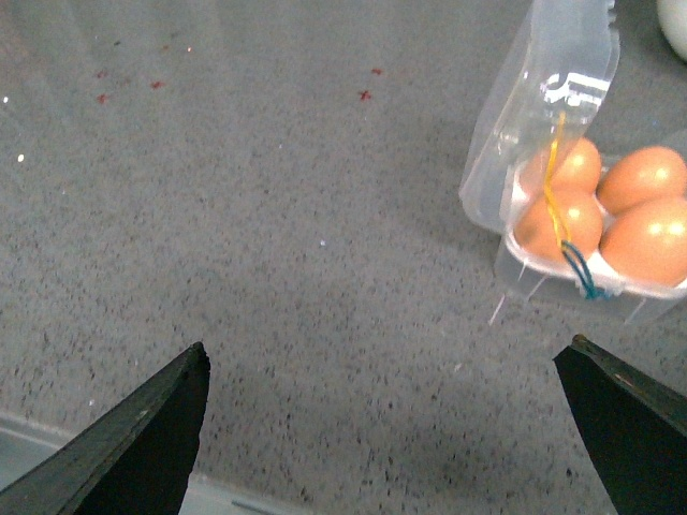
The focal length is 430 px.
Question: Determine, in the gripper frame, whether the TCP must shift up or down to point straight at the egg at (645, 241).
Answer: down

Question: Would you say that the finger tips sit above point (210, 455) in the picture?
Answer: yes

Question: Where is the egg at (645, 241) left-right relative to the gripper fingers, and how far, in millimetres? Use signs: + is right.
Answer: +139

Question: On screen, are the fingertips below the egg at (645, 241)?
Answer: yes

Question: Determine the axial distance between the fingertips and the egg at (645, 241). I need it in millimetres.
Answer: 107

